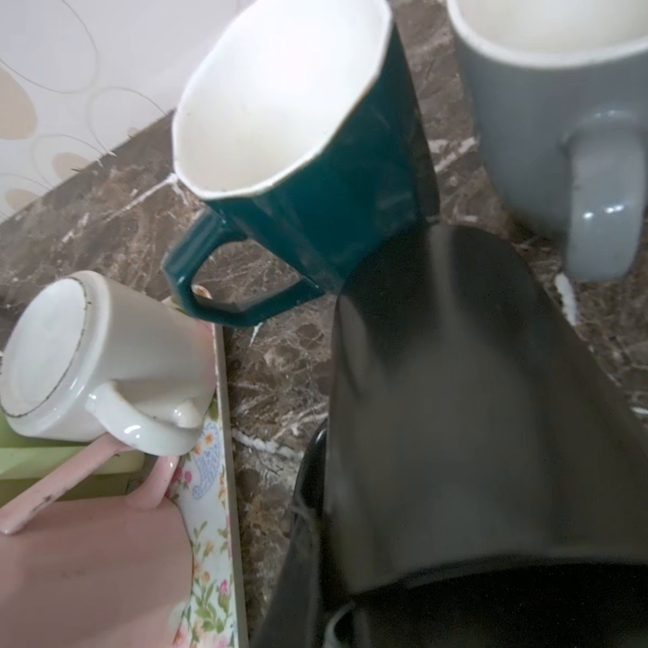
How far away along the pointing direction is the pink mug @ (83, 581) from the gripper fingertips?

The pink mug @ (83, 581) is 3.0 centimeters ahead.

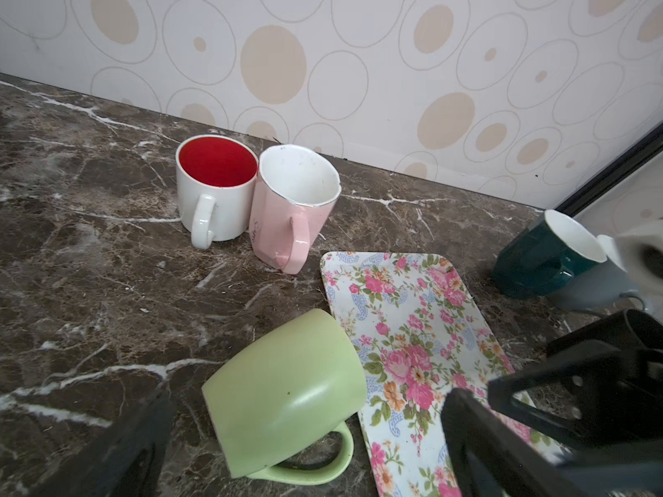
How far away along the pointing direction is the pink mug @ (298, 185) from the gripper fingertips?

The pink mug @ (298, 185) is 24.4 centimeters ahead.

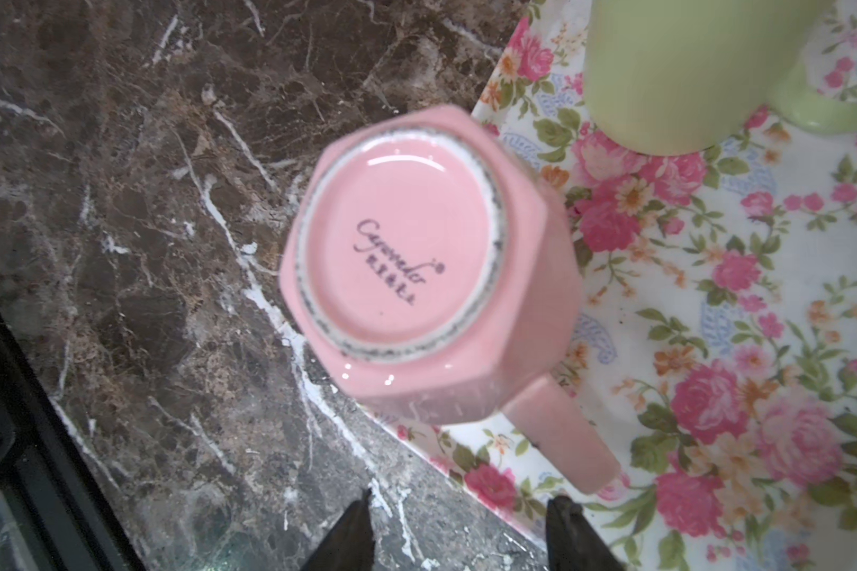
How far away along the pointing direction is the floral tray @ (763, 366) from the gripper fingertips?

The floral tray @ (763, 366) is 6.3 centimeters ahead.

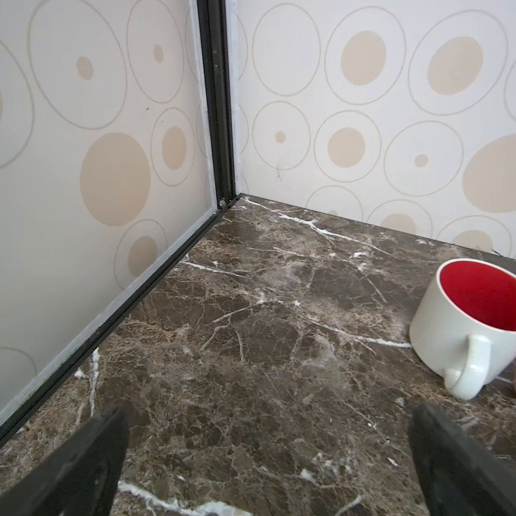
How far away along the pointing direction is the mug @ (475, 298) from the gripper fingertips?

The mug @ (475, 298) is 18.0 centimeters ahead.

